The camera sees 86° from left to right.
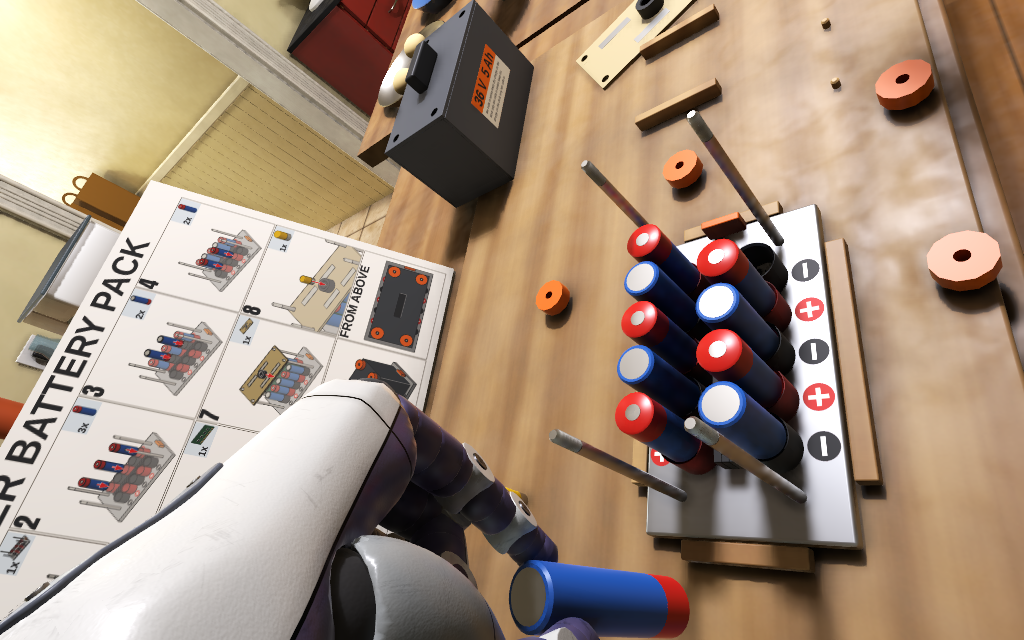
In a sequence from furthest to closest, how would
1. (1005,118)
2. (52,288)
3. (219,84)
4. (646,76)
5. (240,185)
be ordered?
(240,185)
(219,84)
(52,288)
(1005,118)
(646,76)

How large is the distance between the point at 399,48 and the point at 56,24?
2255 millimetres

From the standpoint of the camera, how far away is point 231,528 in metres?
0.08

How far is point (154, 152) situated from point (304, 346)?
324.2cm

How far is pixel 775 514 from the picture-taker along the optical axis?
0.27m

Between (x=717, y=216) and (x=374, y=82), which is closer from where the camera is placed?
(x=717, y=216)

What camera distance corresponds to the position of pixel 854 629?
0.774ft

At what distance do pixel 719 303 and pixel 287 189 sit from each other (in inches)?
129.31

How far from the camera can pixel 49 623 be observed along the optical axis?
2.52 inches

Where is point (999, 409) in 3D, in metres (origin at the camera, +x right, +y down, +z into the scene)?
(0.208, 0.038, 0.235)

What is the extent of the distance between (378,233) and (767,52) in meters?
2.68

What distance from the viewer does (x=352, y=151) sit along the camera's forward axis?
262.1 centimetres

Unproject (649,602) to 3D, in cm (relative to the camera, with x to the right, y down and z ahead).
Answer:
(4.7, 9.7, 18.9)

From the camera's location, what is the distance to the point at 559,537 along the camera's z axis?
0.35 meters

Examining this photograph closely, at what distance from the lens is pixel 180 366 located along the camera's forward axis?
0.47m

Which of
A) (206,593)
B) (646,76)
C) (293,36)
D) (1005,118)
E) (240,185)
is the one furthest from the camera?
(240,185)

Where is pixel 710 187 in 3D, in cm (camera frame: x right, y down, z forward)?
(14.2, -9.5, 39.4)

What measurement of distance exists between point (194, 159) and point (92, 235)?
2007 millimetres

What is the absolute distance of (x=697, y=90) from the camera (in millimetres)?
429

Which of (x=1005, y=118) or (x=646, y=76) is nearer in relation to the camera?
(x=646, y=76)

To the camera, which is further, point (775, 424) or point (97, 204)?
point (97, 204)

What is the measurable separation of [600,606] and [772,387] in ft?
0.47

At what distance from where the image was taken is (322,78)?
245.8 centimetres
